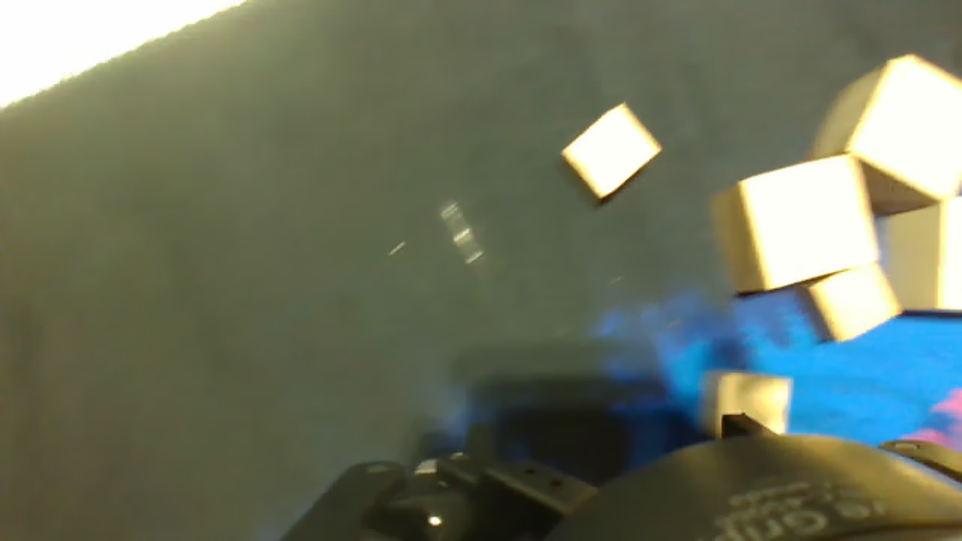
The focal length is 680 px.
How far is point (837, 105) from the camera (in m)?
0.352
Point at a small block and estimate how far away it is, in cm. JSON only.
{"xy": [609, 148], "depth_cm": 32.3}
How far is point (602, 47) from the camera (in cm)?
35.4
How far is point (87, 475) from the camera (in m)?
0.338
